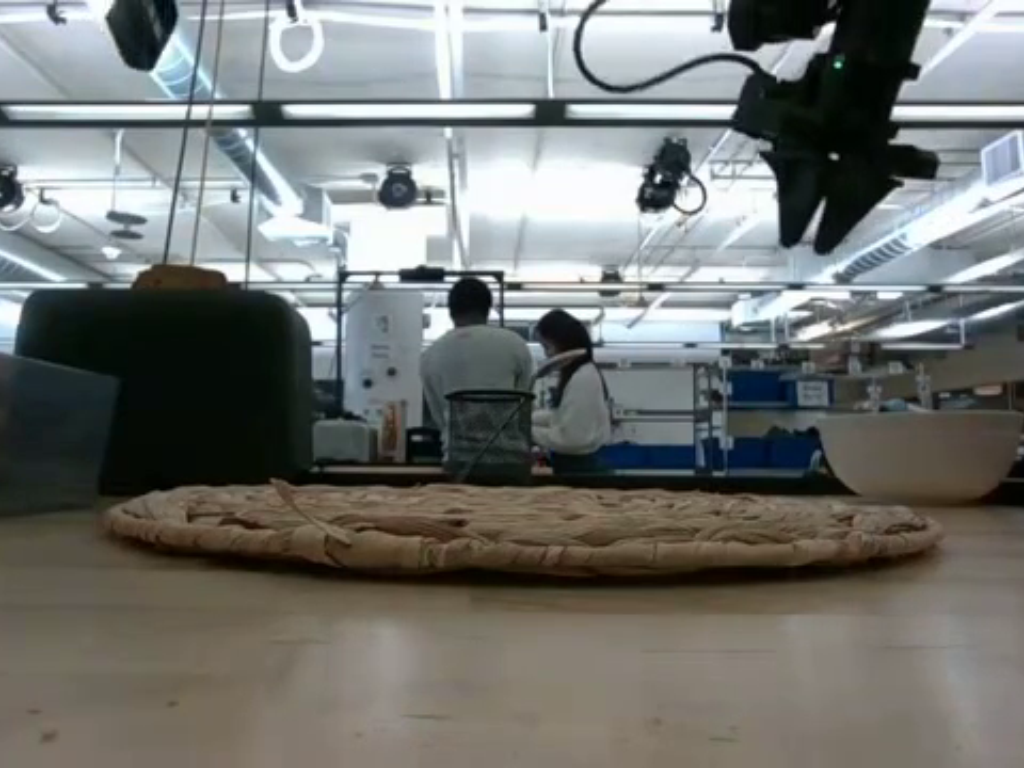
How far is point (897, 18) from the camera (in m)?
0.483
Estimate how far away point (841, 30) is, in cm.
50.4
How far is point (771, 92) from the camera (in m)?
0.547
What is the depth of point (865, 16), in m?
0.490
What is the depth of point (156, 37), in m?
0.450
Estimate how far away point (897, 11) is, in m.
0.482
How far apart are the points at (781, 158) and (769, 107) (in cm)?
5.4
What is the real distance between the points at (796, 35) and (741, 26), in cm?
4.2
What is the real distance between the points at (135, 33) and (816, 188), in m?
0.469
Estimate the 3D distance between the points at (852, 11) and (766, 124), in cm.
11.2
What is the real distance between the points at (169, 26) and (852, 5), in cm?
47.3
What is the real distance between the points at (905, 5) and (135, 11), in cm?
51.4
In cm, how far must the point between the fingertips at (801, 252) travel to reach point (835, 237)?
2.8
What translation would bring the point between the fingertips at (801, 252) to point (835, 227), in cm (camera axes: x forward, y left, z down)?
-0.2, -2.6, -2.0
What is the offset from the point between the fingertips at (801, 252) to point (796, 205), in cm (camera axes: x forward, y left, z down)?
-3.2, 1.9, -2.9
